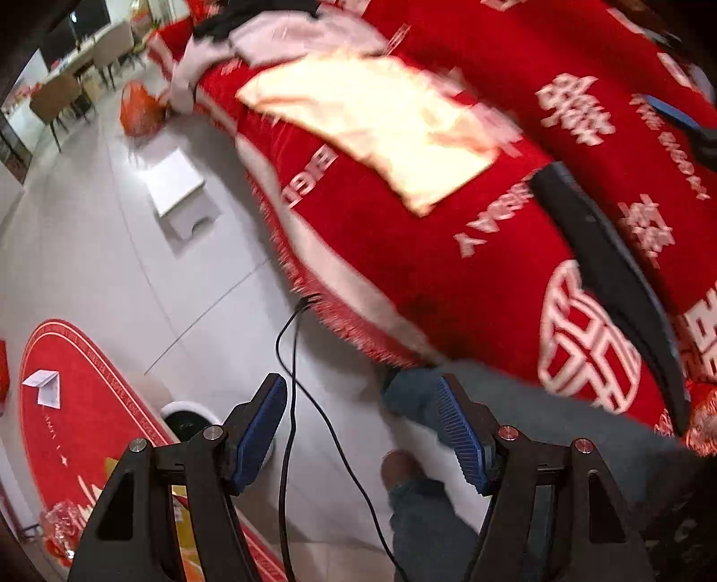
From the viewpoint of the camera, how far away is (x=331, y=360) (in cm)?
77.4

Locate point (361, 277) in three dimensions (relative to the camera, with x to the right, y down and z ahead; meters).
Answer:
(0.001, -0.045, 0.440)

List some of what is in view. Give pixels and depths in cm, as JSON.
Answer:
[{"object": "red blanket", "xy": [448, 268], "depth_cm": 38.5}]

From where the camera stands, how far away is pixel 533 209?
39.7cm

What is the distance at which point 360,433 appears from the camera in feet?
2.37

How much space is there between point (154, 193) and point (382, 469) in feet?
3.65

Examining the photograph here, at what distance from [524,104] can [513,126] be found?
0.244ft

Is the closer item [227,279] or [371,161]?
[371,161]

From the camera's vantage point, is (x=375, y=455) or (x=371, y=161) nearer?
(x=371, y=161)

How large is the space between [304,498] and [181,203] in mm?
962

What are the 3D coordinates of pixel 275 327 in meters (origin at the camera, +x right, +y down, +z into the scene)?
(-0.252, 0.064, 0.784)

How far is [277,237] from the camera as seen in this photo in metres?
0.51

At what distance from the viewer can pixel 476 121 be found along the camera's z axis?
1.442 feet

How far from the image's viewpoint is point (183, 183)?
68.1cm

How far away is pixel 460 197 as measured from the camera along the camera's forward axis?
1.251 feet

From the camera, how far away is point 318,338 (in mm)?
788

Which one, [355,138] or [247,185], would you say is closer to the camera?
[355,138]

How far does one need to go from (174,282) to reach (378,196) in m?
0.78
